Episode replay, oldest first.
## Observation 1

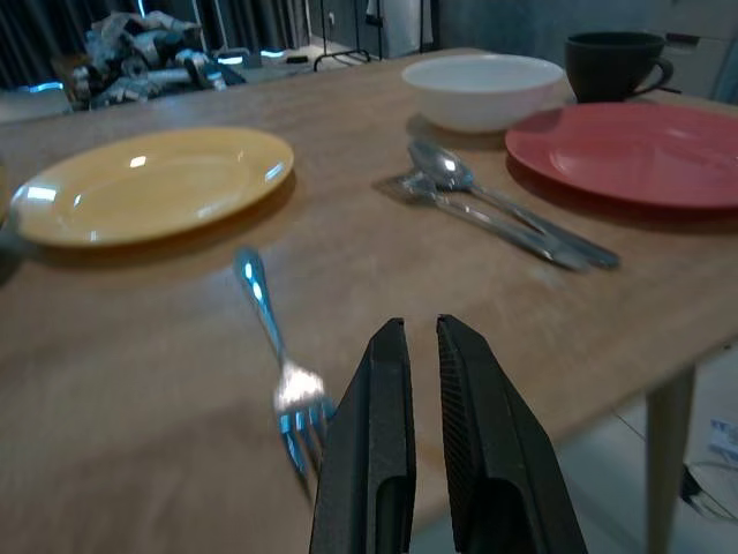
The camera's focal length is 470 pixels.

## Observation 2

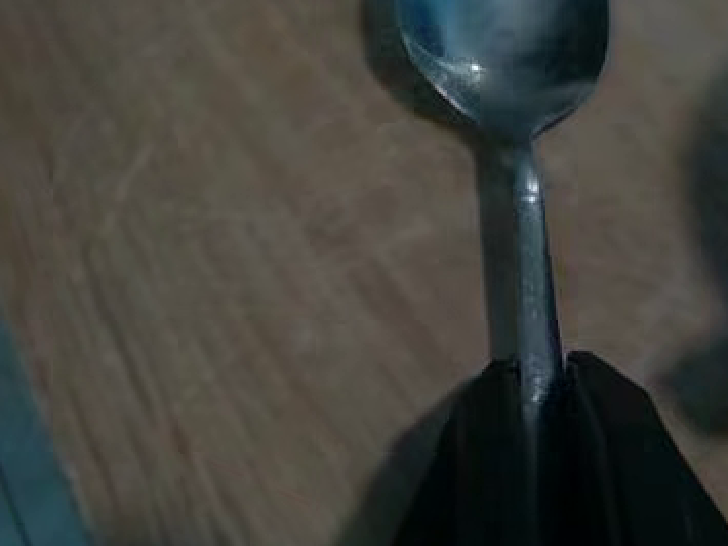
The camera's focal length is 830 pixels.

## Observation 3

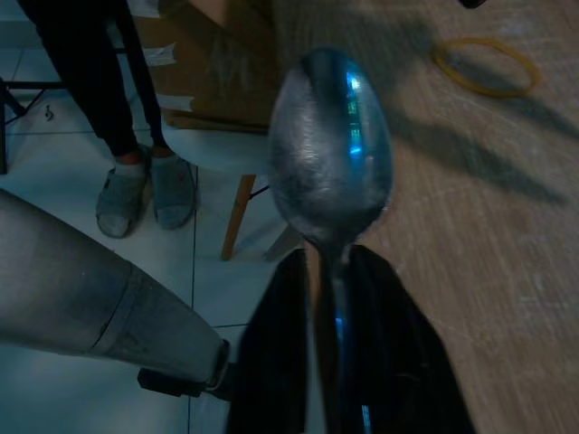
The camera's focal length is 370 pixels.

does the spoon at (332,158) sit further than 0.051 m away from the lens Yes.
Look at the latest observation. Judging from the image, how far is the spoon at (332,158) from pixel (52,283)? 0.224 m.
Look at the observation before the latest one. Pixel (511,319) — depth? 0.117 m.
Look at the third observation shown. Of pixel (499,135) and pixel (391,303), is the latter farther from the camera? No.
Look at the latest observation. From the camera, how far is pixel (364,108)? 0.115 m.
